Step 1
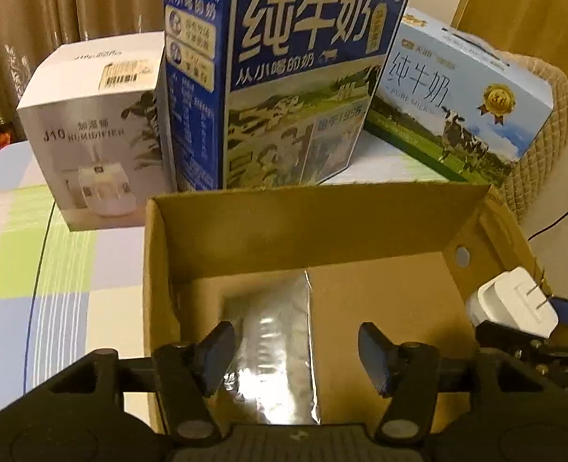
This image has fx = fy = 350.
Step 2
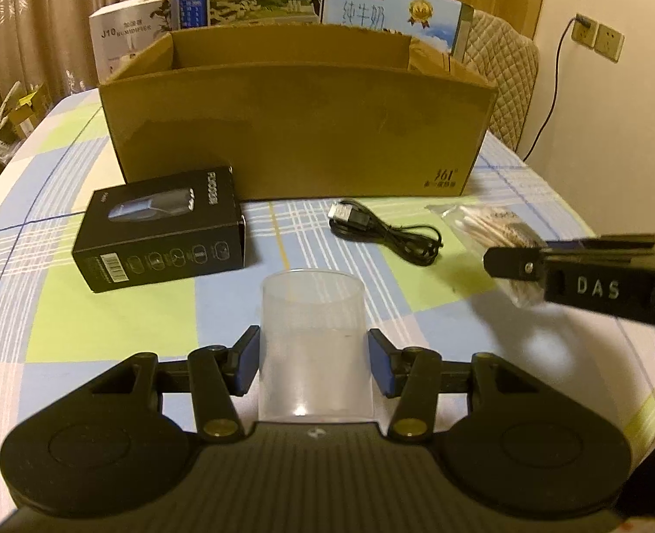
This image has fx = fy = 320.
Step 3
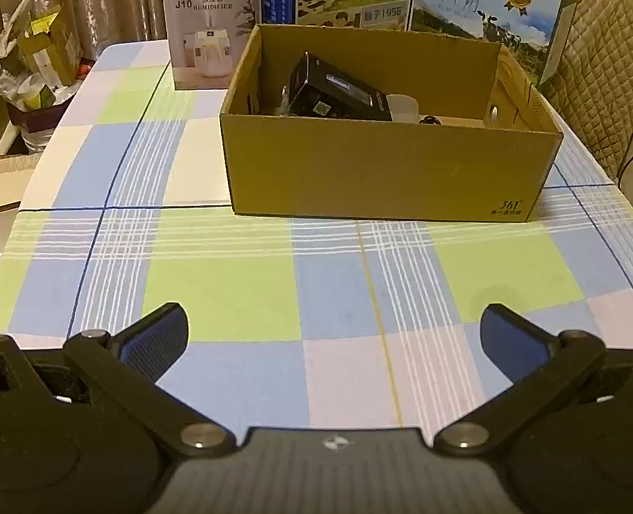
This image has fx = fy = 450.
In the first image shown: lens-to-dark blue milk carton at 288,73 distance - 266 mm.
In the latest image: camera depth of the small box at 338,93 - 487 mm.
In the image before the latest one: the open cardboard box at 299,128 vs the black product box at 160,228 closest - The black product box.
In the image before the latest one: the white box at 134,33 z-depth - 307 mm.
